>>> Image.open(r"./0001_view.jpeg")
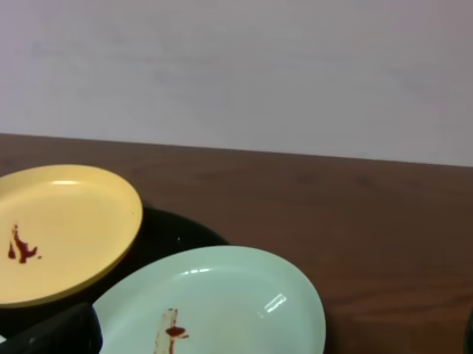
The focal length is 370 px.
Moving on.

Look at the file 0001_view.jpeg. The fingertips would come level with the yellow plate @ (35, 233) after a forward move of 24 centimeters.
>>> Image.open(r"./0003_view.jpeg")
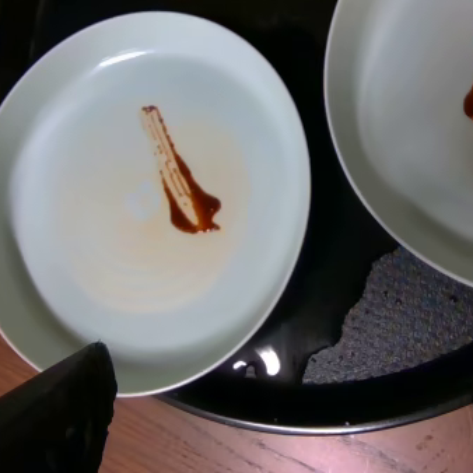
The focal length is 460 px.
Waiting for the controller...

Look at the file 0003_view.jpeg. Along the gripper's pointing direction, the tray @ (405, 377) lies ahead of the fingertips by 8 centimeters.
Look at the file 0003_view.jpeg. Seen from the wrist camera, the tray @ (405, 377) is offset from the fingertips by 5 centimeters to the right.
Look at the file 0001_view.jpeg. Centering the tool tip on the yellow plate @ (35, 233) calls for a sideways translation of 24 centimeters to the left.
